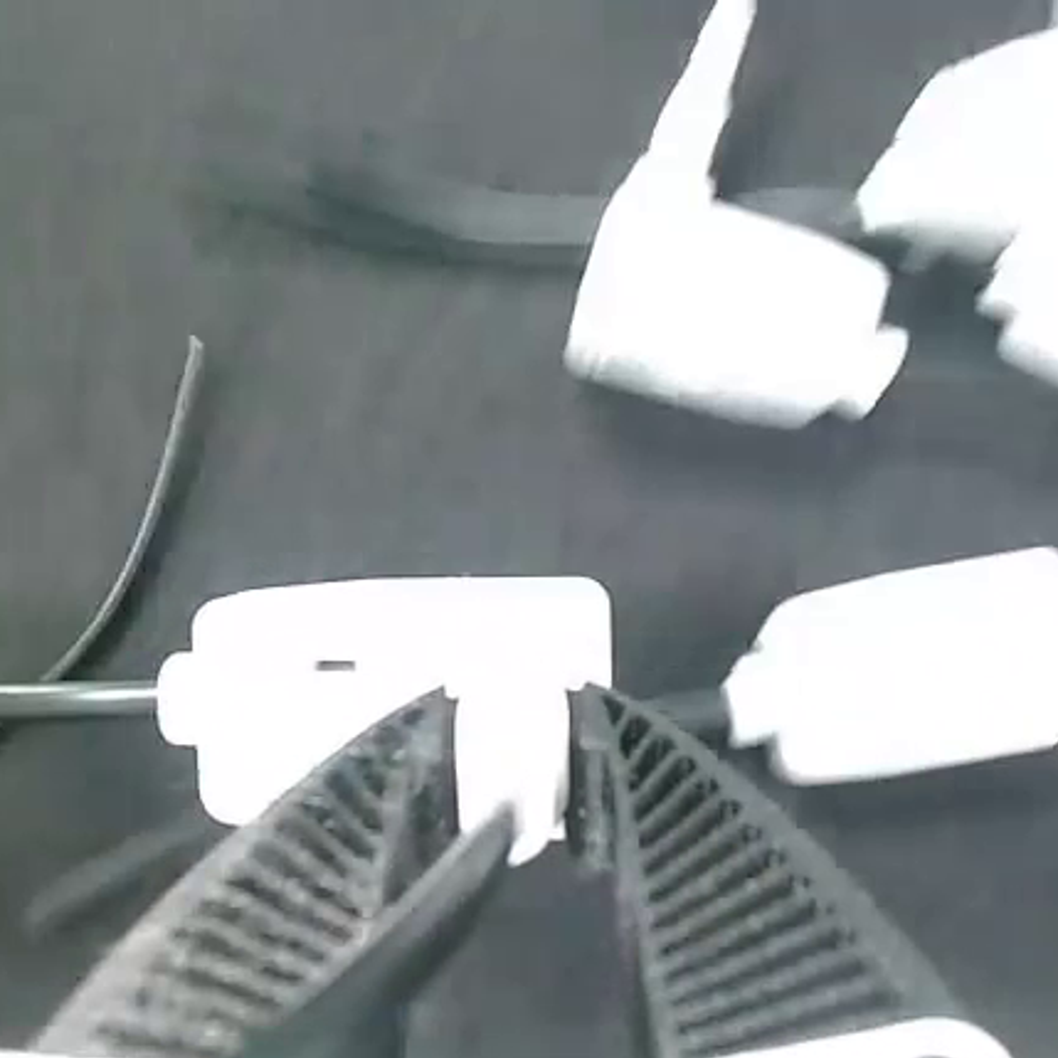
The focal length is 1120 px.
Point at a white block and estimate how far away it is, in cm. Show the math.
Location: (921, 662)
Opposite edges: (886, 573), (921, 769)
Size in the image = √((921 − 886)² + (769 − 573)²) = 199 px
Real size ≈ 3.4 cm
Depth = focal length × real size ÷ size in the image = 1120 × 3.4 ÷ 199 = 19.1 cm
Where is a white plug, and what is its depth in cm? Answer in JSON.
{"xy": [356, 674], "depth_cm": 13.6}
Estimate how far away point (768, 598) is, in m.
0.208
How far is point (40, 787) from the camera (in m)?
0.202
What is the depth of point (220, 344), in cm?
21.4
